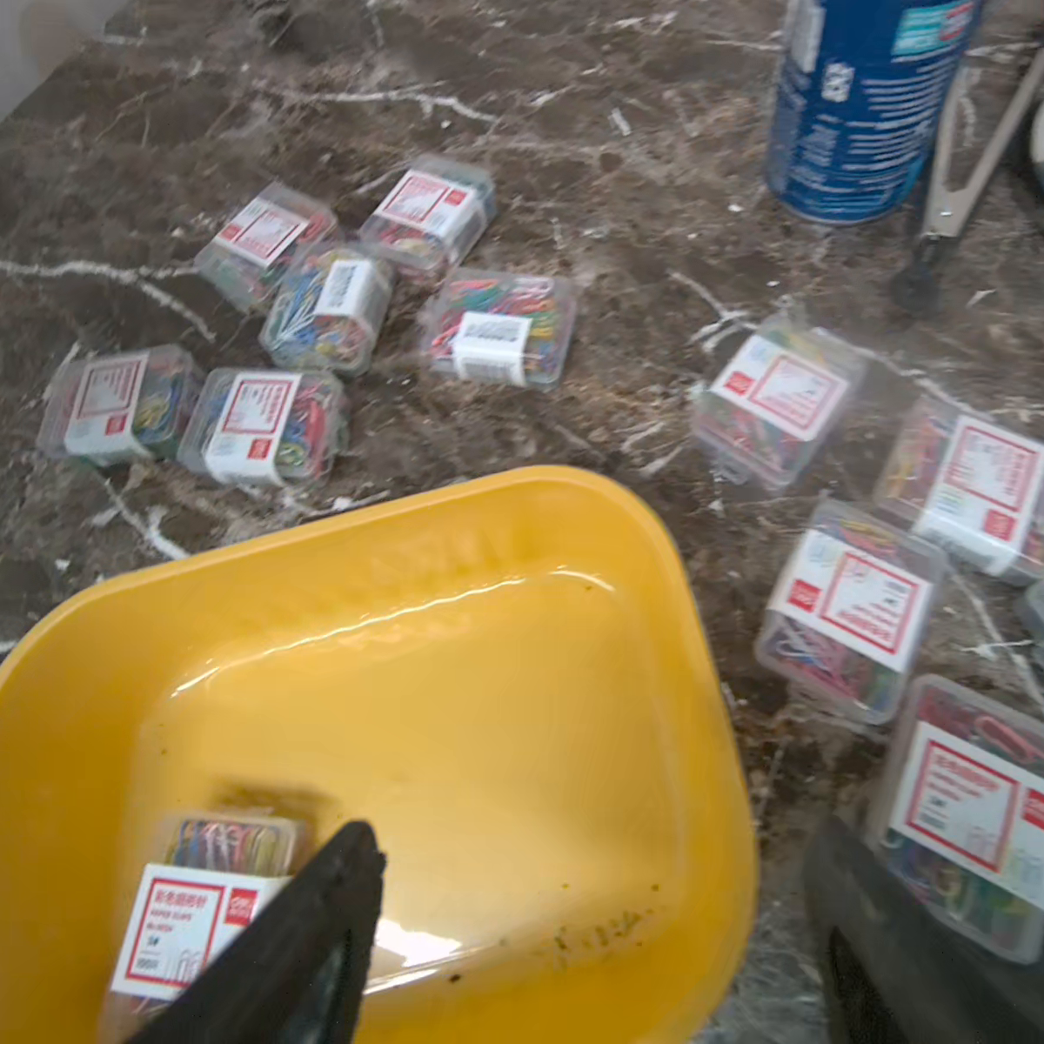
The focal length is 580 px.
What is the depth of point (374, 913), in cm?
9.5
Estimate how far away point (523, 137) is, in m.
0.382
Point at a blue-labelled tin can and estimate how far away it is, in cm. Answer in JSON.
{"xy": [870, 59], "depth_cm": 25.3}
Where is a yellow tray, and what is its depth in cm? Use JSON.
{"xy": [435, 661], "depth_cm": 25.1}
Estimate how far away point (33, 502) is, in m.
0.311
